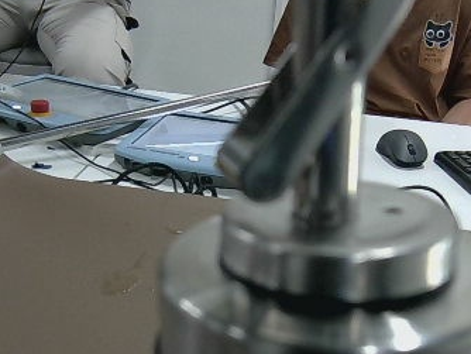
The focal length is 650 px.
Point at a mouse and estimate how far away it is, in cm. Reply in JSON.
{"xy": [401, 147], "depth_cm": 104.7}
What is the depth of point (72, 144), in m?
0.99
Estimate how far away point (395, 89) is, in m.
1.53
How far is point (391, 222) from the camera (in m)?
0.21
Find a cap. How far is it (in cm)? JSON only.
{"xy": [339, 316], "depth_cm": 19.4}
